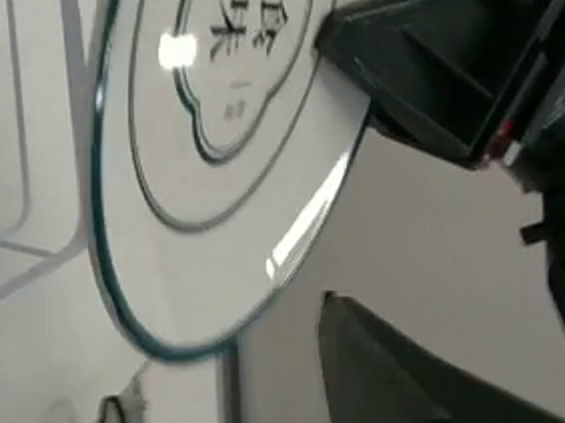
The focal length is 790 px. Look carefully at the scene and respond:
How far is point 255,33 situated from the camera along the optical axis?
203 mm

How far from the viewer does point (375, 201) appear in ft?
3.185

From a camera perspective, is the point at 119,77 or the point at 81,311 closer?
the point at 119,77

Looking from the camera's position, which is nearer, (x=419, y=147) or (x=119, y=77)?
(x=119, y=77)

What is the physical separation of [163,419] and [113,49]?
0.709 metres

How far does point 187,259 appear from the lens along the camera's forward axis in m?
0.194

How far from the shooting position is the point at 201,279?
0.665 ft

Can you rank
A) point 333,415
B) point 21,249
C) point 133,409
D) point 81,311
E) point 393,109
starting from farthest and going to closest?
1. point 133,409
2. point 81,311
3. point 21,249
4. point 393,109
5. point 333,415

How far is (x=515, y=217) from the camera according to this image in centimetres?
93.8

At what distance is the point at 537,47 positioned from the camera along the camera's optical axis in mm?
307

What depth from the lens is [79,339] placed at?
0.616 m

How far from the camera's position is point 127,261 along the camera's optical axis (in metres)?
0.164

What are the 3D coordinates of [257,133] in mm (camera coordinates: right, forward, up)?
(-7, 219, 22)

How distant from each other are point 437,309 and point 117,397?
0.473 metres

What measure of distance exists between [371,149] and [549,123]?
613 mm

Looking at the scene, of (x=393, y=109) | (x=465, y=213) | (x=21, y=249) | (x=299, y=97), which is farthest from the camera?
(x=465, y=213)

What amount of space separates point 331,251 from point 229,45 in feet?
2.698

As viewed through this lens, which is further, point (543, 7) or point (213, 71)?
point (543, 7)

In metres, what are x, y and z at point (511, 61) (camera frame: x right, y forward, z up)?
(0.083, 0.300, 0.055)

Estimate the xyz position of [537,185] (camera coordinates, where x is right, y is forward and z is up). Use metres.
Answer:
(0.121, 0.393, 0.012)

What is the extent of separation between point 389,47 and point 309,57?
0.036 metres

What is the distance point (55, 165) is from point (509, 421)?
526 mm

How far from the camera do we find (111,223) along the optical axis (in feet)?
0.498
